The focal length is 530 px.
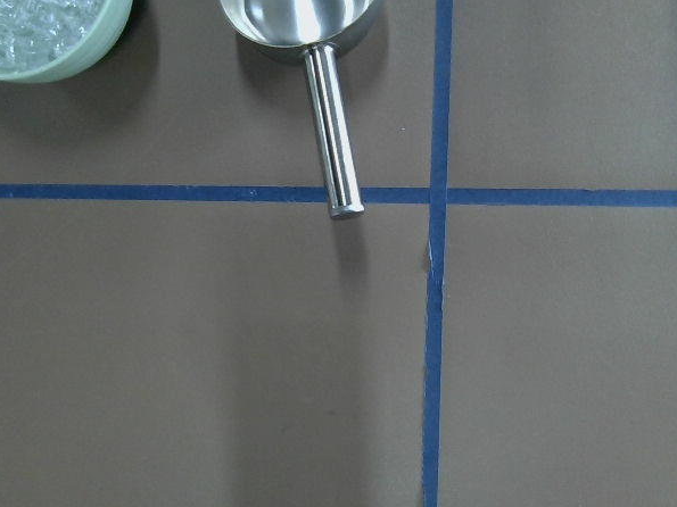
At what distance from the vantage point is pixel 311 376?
33.5 cm

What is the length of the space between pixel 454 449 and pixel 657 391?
12.4 centimetres

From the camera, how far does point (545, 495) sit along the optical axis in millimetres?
318

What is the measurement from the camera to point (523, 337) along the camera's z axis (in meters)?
0.319

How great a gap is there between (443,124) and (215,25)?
0.528 ft

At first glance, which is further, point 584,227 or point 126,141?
point 126,141

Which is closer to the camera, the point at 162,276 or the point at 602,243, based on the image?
the point at 602,243

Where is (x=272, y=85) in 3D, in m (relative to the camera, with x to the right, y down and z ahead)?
(-0.042, -0.108, 0.338)

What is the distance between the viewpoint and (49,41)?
0.317m

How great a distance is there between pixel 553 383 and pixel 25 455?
1.151ft

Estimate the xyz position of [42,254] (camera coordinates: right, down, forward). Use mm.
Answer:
(-200, 0, 358)

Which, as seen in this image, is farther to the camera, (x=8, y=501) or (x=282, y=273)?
(x=8, y=501)

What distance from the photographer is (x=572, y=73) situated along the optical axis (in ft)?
1.031

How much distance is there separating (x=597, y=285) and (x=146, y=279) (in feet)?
0.933

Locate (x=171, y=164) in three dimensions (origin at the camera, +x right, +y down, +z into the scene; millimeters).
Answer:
(-110, -59, 346)

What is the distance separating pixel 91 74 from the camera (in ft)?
1.156

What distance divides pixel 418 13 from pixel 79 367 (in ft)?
1.048

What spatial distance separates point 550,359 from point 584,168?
0.383 feet

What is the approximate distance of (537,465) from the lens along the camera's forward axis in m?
0.318

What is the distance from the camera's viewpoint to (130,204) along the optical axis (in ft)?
1.148

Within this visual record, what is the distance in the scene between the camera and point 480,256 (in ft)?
1.055
